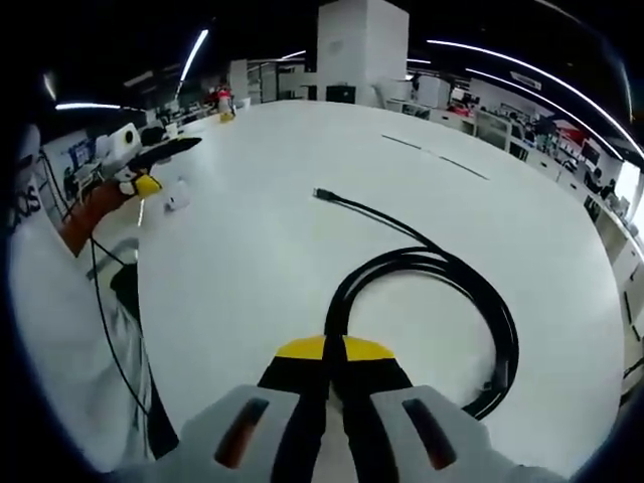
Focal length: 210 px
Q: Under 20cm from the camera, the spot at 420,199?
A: nope
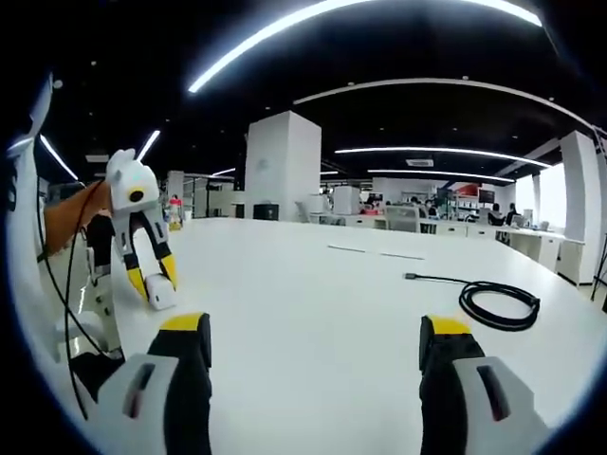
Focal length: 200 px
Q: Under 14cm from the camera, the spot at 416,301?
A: nope
